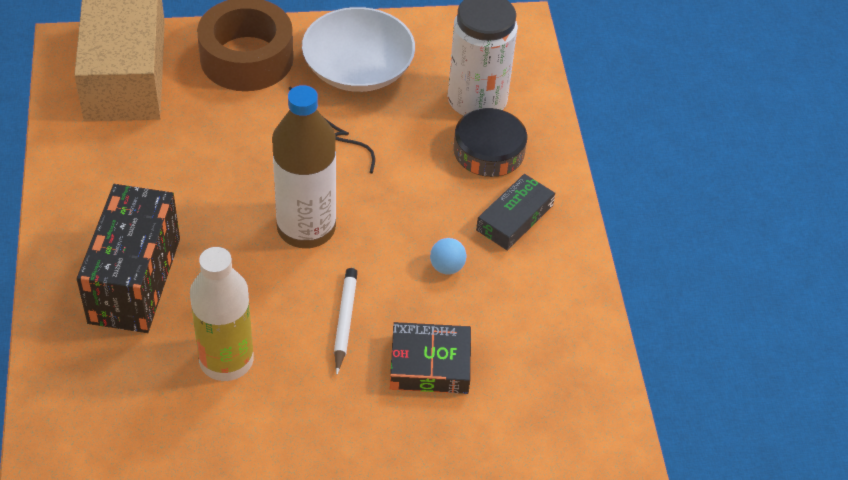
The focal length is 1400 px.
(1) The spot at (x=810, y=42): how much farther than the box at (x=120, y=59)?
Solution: 5.1 ft
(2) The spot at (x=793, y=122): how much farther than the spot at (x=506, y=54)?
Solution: 4.6 ft
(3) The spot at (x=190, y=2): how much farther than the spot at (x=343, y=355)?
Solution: 5.6 ft
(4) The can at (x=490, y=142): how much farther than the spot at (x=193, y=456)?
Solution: 0.8 ft
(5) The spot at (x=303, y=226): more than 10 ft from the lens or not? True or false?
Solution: false
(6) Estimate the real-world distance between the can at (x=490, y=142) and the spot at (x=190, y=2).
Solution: 5.6 ft
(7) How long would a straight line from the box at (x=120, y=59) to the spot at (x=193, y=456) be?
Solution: 1.6 ft
